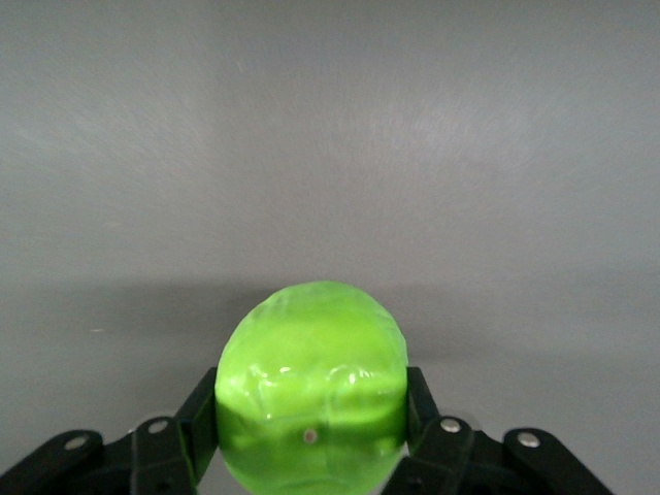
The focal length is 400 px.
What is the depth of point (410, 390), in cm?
13.5
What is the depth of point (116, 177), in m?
0.220
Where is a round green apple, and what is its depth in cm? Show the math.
Location: (310, 382)
Opposite edges: (216, 388), (405, 388)
Span in pixels = 405 - 216 = 189 px
True span ≈ 6.3 cm
Distance = focal length * true span / span in pixels = 400 * 6.3 / 189 = 13.3 cm
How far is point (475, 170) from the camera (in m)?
0.223
